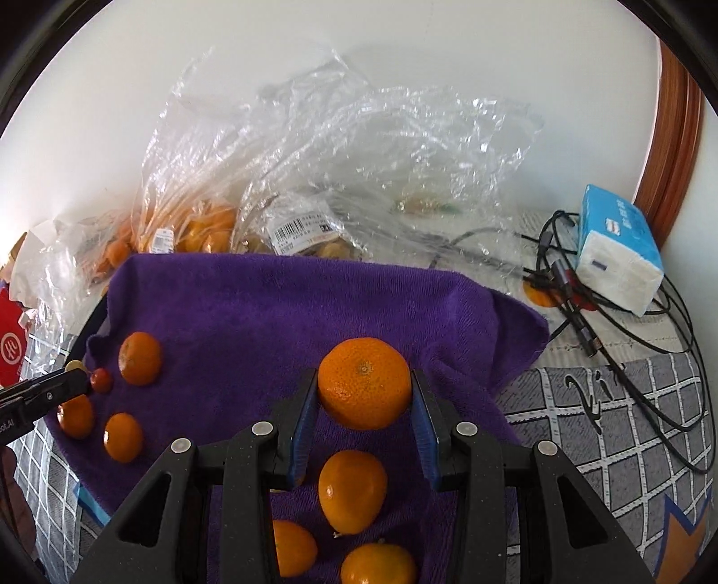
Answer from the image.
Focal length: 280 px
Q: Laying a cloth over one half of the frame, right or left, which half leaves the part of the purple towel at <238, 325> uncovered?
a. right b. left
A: a. right
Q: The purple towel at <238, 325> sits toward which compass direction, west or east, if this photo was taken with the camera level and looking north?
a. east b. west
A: b. west
